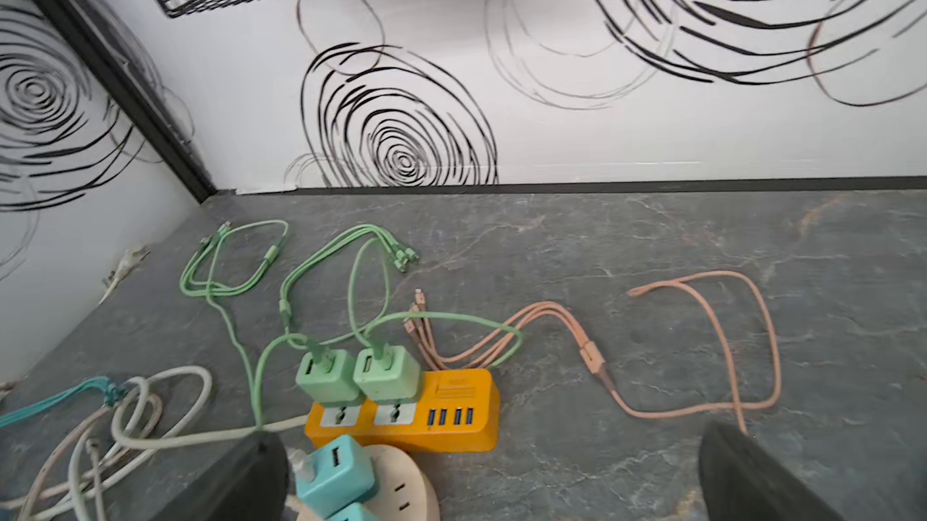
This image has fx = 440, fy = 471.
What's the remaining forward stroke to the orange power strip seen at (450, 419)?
Roughly 170 mm ahead of the tips.
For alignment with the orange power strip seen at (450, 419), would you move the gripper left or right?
The orange power strip seen at (450, 419)? left.
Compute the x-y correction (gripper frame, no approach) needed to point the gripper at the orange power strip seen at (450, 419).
It's 28 mm to the left and 210 mm down in the gripper's frame.
